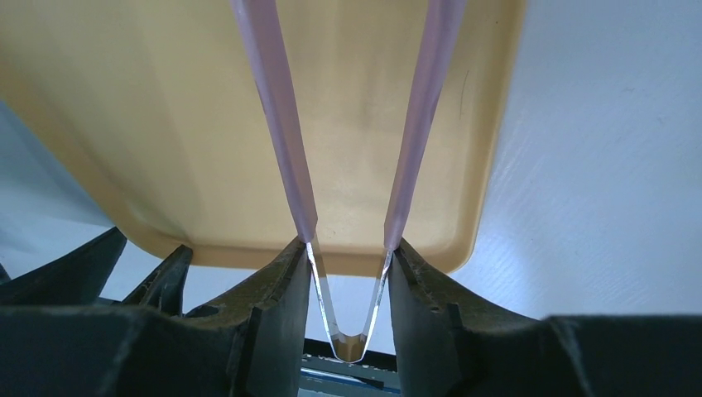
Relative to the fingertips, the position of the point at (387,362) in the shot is lower.
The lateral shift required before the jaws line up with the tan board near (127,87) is 10 cm to the left.
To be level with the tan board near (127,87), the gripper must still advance 6 cm.
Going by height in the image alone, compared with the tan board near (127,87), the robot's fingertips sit lower.
